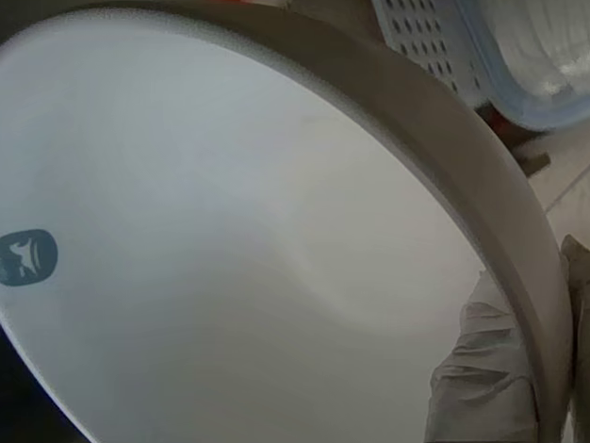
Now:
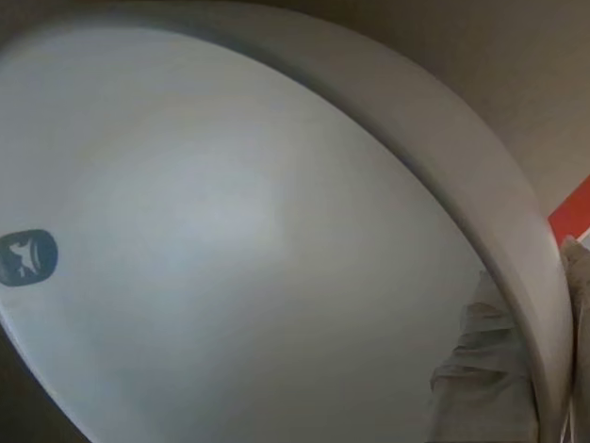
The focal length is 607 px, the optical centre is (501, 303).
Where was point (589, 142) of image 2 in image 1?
out of view
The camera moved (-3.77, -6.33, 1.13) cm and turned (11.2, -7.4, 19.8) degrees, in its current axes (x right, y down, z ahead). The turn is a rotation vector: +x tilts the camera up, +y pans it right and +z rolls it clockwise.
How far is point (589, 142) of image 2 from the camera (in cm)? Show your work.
In image 1: out of view, so can't triangulate
Depth by eye ≈ 13.9 cm
